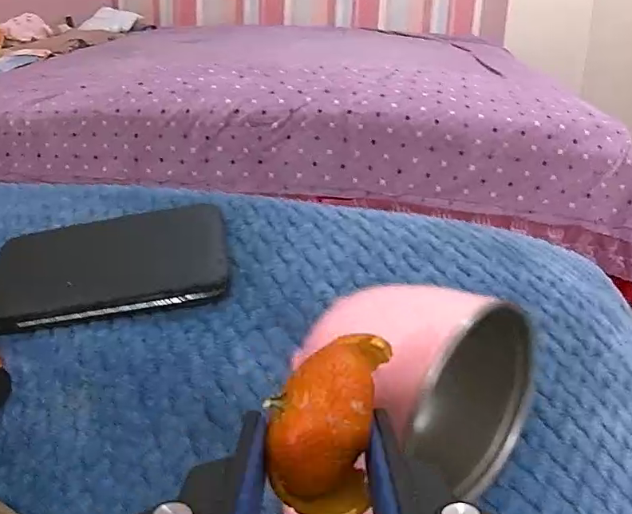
I want to know how far point (274, 228) is from the camera.
311 millimeters
Out of point (112, 165) and point (469, 256), which is closer in?
point (469, 256)
Point (469, 256) to point (292, 296), how far?
111 millimeters
Range to point (322, 77)?
903 millimeters
Roughly how far is point (565, 47) from point (84, 365) in the actual scene?
2264 millimeters
Estimate the distance from the camera to point (84, 365).
219 millimeters
